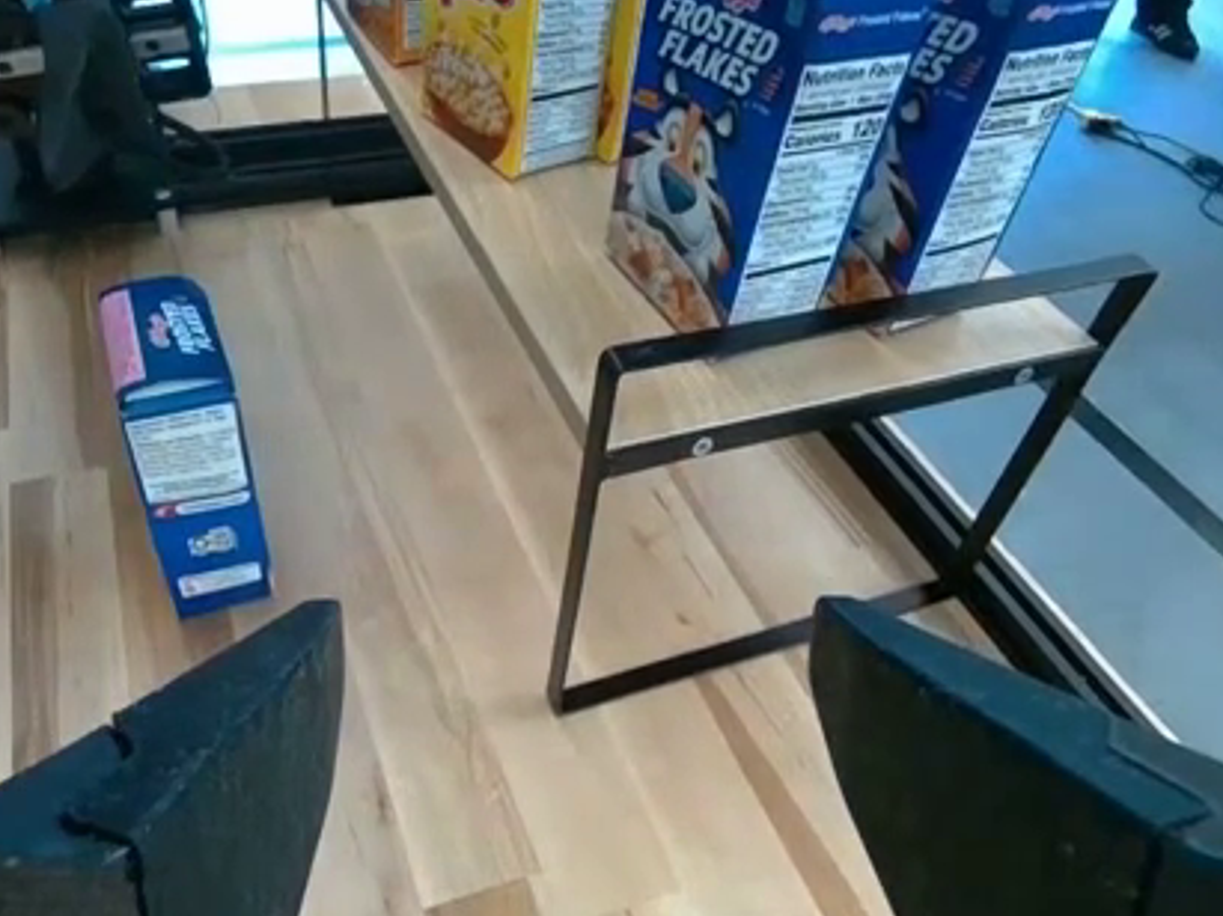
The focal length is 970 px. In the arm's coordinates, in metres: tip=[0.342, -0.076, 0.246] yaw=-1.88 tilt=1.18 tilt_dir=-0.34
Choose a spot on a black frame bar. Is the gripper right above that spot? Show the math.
Black frame bar: at (977, 578)
Spot straight below the gripper: below the image
Offset right in the image ≈ 0.222 m
Offset up in the image ≈ 0.221 m
Image right, in the arm's axes = (cos(yaw), sin(yaw)) = (cos(-1.88), sin(-1.88)) = (-0.304, -0.953)
Image up, in the arm's axes = (-sin(yaw), cos(yaw)) = (0.953, -0.304)
Move = offset right × image right + offset up × image up = 0.222 × (-0.304, -0.953) + 0.221 × (0.953, -0.304) = (0.143, -0.279) m
Target = tip + move = (0.342, -0.076) + (0.143, -0.279) = (0.485, -0.355) m
Length of the move = √(0.143² + (-0.279)²) = 0.314 m
Lined up (within 0.02 m)? 0.314 ≥ 0.02, so no
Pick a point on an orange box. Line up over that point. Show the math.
Orange box: at (382, 13)
Spot straight below the gripper: below the image
Offset right in the image ≈ -0.063 m
Offset up in the image ≈ 0.424 m
Image right, in the arm's axes = (cos(yaw), sin(yaw)) = (cos(-1.88), sin(-1.88)) = (-0.304, -0.953)
Image up, in the arm's axes = (-sin(yaw), cos(yaw)) = (0.953, -0.304)
Move = offset right × image right + offset up × image up = -0.063 × (-0.304, -0.953) + 0.424 × (0.953, -0.304) = (0.423, -0.069) m
Target = tip + move = (0.342, -0.076) + (0.423, -0.069) = (0.765, -0.145) m
Length of the move = √(0.423² + (-0.069)²) = 0.429 m
Lined up before moving (within 0.02 m)? 0.429 ≥ 0.02, so no
